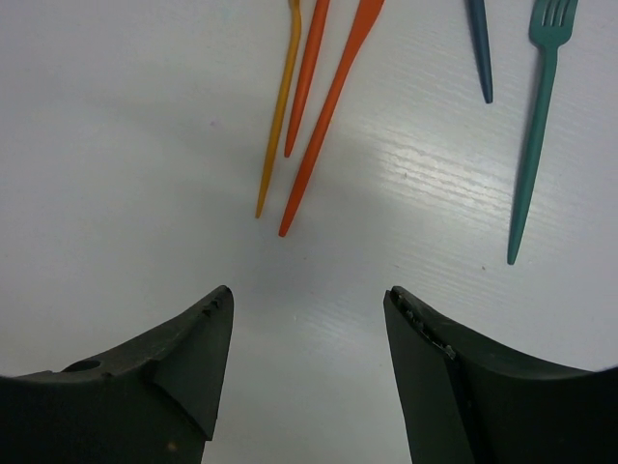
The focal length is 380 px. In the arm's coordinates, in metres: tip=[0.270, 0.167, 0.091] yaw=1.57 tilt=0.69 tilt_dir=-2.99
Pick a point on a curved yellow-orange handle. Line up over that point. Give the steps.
Curved yellow-orange handle: pixel (296, 16)
Going straight down, the gripper lands at: (329, 243)
Gap right in the picture ≈ -0.019 m
Gap up in the picture ≈ 0.141 m
Picture right, in the arm's axes = (cos(yaw), sin(yaw)) = (cos(1.57), sin(1.57)) = (0.001, 1.000)
Picture up, in the arm's axes = (-sin(yaw), cos(yaw)) = (-1.000, 0.001)
Move = gap right · picture right + gap up · picture up = -0.019 · (0.001, 1.000) + 0.141 · (-1.000, 0.001) = (-0.141, -0.019) m
New position = tip + move = (0.270, 0.167) + (-0.141, -0.019) = (0.129, 0.148) m
Distance to move = √((-0.141)² + (-0.019)²) = 0.142 m
Already lined up (within 0.02 m)? 0.142 ≥ 0.02, so no
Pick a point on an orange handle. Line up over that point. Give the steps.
Orange handle: pixel (361, 23)
Going straight down, the gripper lands at: (329, 243)
Gap right in the picture ≈ 0.020 m
Gap up in the picture ≈ 0.136 m
Picture right, in the arm's axes = (cos(yaw), sin(yaw)) = (cos(1.57), sin(1.57)) = (0.001, 1.000)
Picture up, in the arm's axes = (-sin(yaw), cos(yaw)) = (-1.000, 0.001)
Move = gap right · picture right + gap up · picture up = 0.020 · (0.001, 1.000) + 0.136 · (-1.000, 0.001) = (-0.136, 0.020) m
New position = tip + move = (0.270, 0.167) + (-0.136, 0.020) = (0.134, 0.187) m
Distance to move = √((-0.136)² + 0.020²) = 0.137 m
Already lined up (within 0.02 m)? 0.137 ≥ 0.02, so no
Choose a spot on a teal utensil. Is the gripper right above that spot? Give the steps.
Teal utensil: pixel (552, 19)
Going straight down, the gripper lands at: (329, 243)
Gap right in the picture ≈ 0.129 m
Gap up in the picture ≈ 0.133 m
Picture right, in the arm's axes = (cos(yaw), sin(yaw)) = (cos(1.57), sin(1.57)) = (0.001, 1.000)
Picture up, in the arm's axes = (-sin(yaw), cos(yaw)) = (-1.000, 0.001)
Move = gap right · picture right + gap up · picture up = 0.129 · (0.001, 1.000) + 0.133 · (-1.000, 0.001) = (-0.133, 0.129) m
New position = tip + move = (0.270, 0.167) + (-0.133, 0.129) = (0.137, 0.296) m
Distance to move = √((-0.133)² + 0.129²) = 0.185 m
Lined up (within 0.02 m)? 0.185 ≥ 0.02, so no
